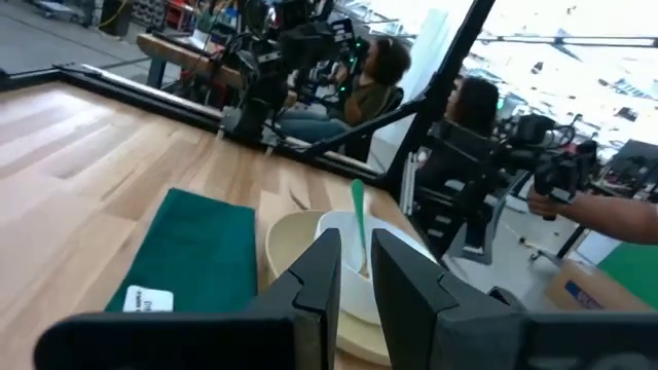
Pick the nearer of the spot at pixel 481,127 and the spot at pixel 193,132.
the spot at pixel 193,132

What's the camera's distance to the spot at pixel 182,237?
35.7 centimetres

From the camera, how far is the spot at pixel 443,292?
6.5 centimetres

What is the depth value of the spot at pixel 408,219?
72.0 centimetres

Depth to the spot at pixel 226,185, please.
52.6 centimetres

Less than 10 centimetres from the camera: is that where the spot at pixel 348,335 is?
no

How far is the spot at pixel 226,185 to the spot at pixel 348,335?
31.1 centimetres

